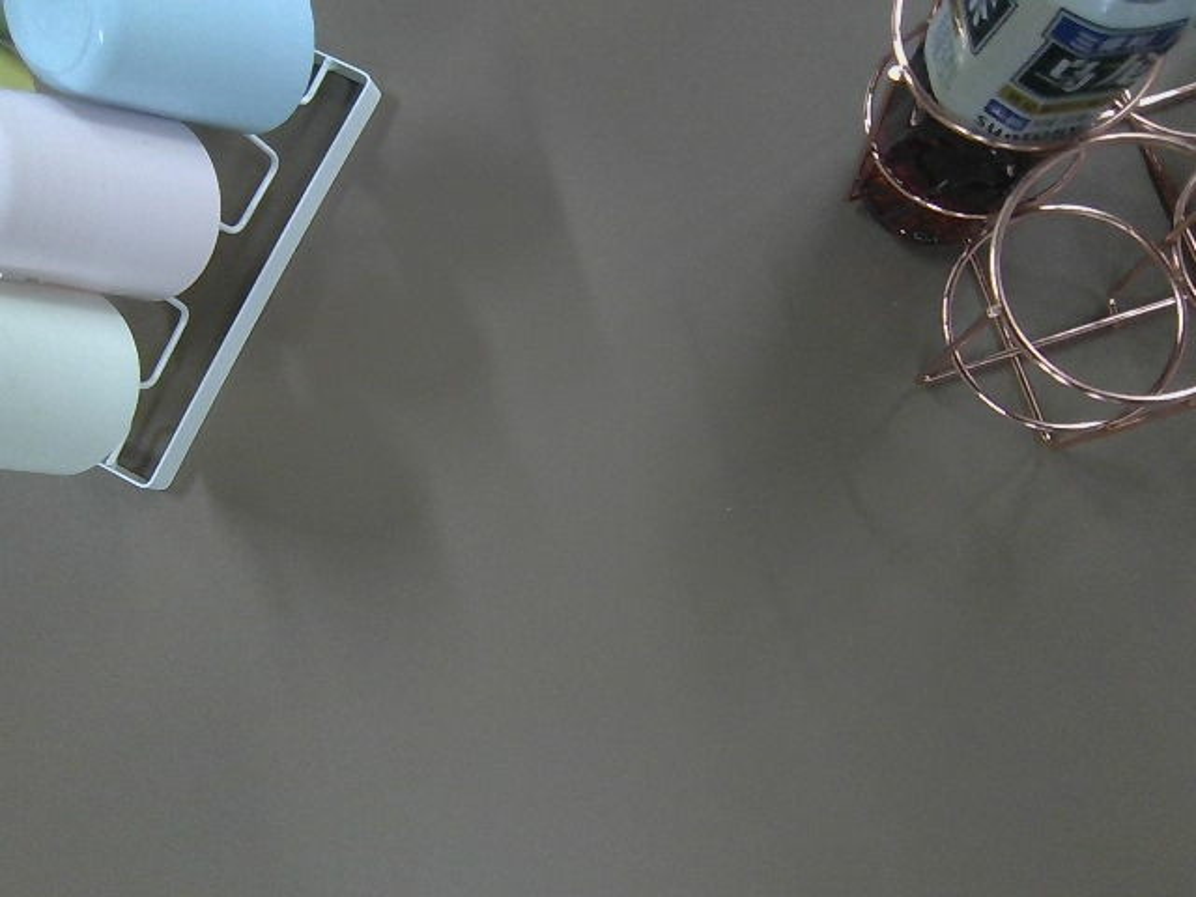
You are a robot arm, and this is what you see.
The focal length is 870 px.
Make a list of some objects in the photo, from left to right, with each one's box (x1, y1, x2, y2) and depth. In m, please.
- white cup: [0, 282, 140, 475], 0.324 m
- white cup: [0, 90, 221, 299], 0.309 m
- light blue cup: [4, 0, 314, 133], 0.329 m
- white metal cup rack: [101, 52, 381, 490], 0.428 m
- copper wire rack: [852, 0, 1196, 447], 0.381 m
- glass bottle: [856, 0, 1196, 243], 0.251 m

